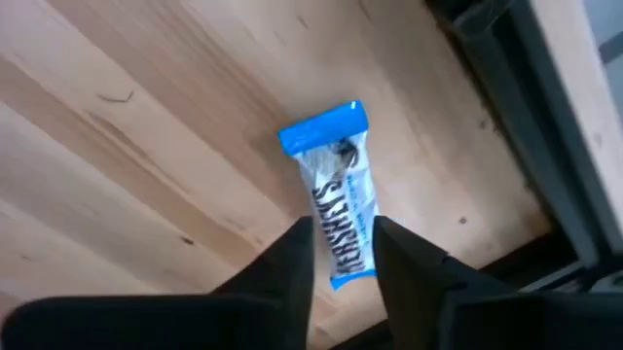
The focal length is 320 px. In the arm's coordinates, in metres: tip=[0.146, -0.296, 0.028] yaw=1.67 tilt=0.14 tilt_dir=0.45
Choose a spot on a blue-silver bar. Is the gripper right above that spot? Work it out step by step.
Blue-silver bar: pixel (335, 198)
Where the gripper would land: (339, 196)
Offset right in the picture ≈ -0.002 m
Offset up in the picture ≈ -0.001 m
Picture right, in the arm's axes = (cos(yaw), sin(yaw)) = (cos(1.67), sin(1.67)) = (-0.099, 0.995)
Picture up, in the arm's axes = (-sin(yaw), cos(yaw)) = (-0.995, -0.099)
Move = offset right × picture right + offset up × picture up = -0.002 × (-0.099, 0.995) + (-0.001) × (-0.995, -0.099) = (0.001, -0.002) m
New position = tip + move = (0.146, -0.296) + (0.001, -0.002) = (0.147, -0.298) m
Length of the move = √(0.001² + (-0.002)²) = 0.002 m
Lined up (within 0.02 m)? 0.002 < 0.02, so yes
